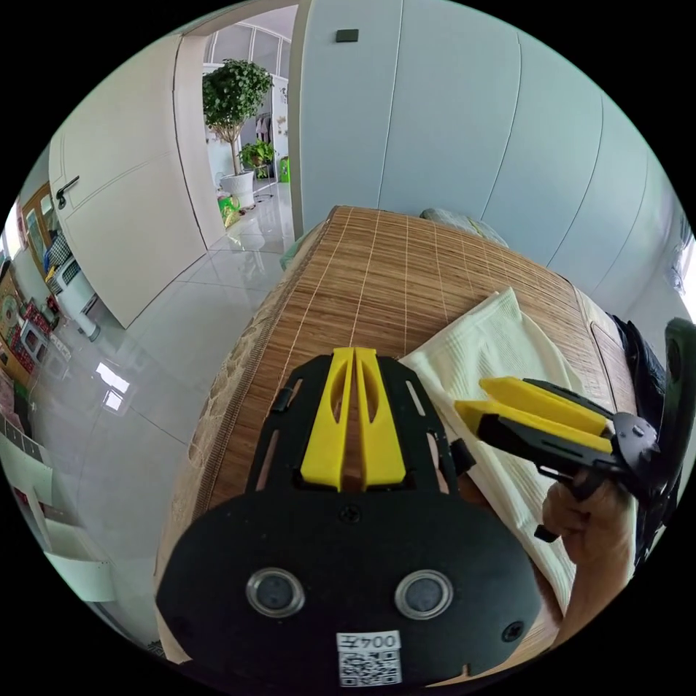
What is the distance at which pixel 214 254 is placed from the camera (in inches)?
66.42

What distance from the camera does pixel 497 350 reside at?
303mm

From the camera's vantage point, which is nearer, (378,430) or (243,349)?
(378,430)

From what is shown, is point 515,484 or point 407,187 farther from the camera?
point 407,187

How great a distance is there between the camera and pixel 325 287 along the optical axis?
0.36 m

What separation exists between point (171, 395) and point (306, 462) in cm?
133.2

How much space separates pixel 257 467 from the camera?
0.06m

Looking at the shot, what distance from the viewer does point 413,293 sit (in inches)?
14.88

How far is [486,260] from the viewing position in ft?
1.51

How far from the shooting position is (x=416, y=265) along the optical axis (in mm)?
428

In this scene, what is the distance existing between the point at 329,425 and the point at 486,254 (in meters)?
0.64

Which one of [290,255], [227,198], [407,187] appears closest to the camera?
[290,255]

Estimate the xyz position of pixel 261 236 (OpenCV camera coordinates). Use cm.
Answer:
(-93.1, -119.6, 192.0)

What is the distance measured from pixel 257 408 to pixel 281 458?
0.20 m

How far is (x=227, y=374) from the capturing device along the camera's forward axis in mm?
282

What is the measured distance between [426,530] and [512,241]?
1.61 metres

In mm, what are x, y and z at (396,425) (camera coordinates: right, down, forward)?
(19, 30, 75)

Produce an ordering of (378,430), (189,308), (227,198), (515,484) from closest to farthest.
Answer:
(378,430), (515,484), (189,308), (227,198)

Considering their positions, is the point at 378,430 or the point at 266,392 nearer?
the point at 378,430

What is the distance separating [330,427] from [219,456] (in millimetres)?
217

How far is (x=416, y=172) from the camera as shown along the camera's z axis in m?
0.89

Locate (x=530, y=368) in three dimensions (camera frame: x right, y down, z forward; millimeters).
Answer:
(342, 37, 293)

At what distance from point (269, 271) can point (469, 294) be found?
5.135ft
